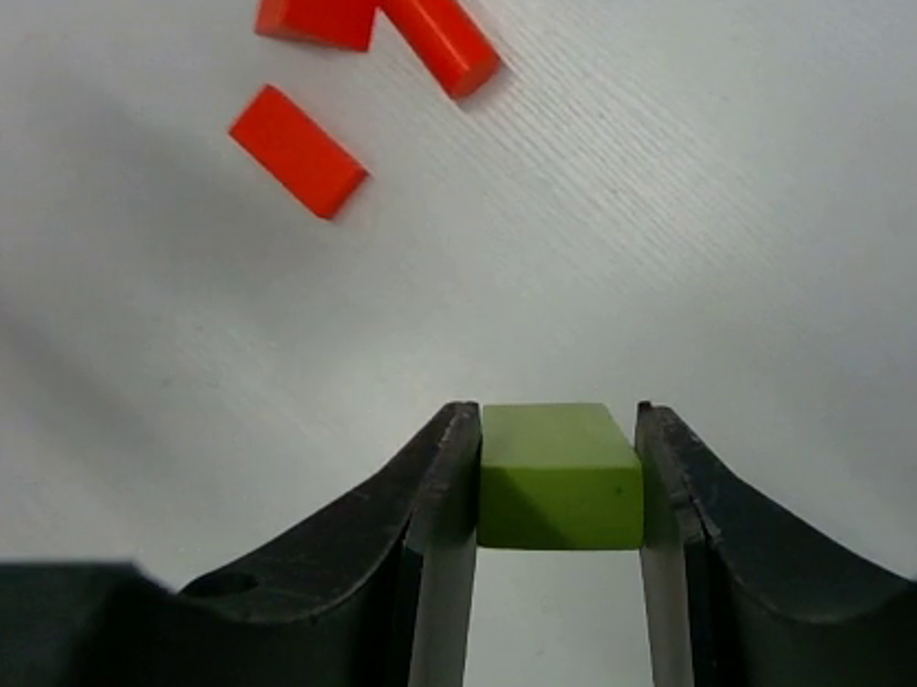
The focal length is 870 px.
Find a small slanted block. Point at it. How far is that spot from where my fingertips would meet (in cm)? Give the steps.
Where the fingertips would meet: at (556, 424), depth: about 14.9 cm
Small slanted block: at (561, 472), depth: about 12.7 cm
Ahead = object depth - fingertip depth = 12.7 - 14.9 = -2.2 cm
Right of the fingertips: about 0.1 cm
Down from the fingertips: about 0.4 cm
Straight-line distance = sqrt(ahead^2 + right^2 + down^2) = sqrt((-2.2)^2 + 0.1^2 + 0.4^2) = 2.2 cm
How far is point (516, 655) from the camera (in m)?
0.33
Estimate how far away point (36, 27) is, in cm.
35.4
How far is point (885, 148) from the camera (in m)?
0.31
